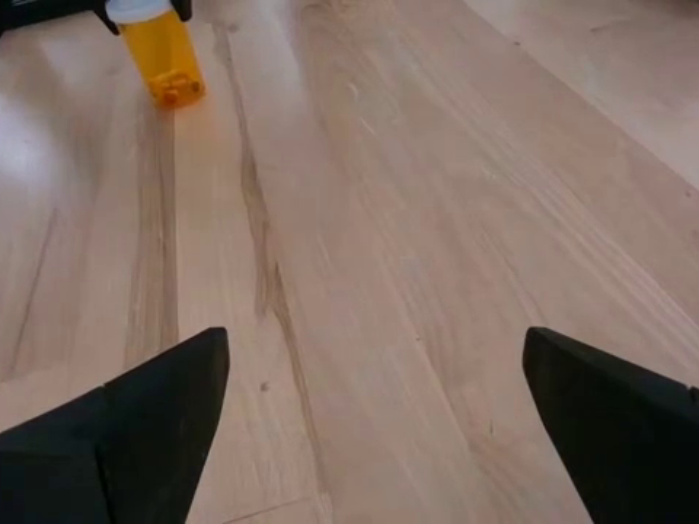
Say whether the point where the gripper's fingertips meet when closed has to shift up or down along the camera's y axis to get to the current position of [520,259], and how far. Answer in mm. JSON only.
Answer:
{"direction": "up", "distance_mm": 20}

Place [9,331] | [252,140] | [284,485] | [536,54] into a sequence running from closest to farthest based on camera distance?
[284,485] < [9,331] < [252,140] < [536,54]

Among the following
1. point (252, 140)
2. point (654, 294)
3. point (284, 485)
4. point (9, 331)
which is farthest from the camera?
point (252, 140)

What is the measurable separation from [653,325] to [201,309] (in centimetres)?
17.5

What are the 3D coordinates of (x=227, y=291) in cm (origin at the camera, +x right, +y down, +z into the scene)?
(-5.4, 1.3, 20.6)

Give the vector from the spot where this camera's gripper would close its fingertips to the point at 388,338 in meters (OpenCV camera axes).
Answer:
(0.009, 0.010, 0.072)

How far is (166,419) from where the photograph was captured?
7.4 centimetres

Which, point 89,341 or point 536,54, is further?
point 536,54

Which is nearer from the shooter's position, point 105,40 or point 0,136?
point 0,136

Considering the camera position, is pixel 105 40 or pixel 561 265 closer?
pixel 561 265

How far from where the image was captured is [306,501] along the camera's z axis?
14.6 cm

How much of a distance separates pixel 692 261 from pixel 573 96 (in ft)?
0.410

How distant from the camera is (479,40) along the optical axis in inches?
12.99

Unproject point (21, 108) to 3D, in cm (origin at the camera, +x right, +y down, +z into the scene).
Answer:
(-25.7, -12.0, 35.5)

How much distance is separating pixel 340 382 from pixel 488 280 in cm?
7.4

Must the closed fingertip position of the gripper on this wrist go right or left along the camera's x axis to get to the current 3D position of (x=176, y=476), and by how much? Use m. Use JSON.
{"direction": "left", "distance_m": 0.035}

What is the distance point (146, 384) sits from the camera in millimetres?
73

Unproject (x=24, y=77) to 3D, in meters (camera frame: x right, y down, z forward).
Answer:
(-0.283, -0.160, 0.395)

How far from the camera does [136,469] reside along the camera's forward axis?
65 mm

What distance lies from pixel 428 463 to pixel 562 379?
0.073 m

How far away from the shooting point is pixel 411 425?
6.22 inches

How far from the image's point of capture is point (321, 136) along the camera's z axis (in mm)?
277

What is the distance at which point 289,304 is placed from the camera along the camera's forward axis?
19.7 centimetres

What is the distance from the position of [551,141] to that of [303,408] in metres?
0.184

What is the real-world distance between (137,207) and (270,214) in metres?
0.079

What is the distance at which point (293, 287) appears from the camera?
204 mm

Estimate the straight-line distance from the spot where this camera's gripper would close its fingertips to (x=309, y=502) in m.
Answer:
0.069
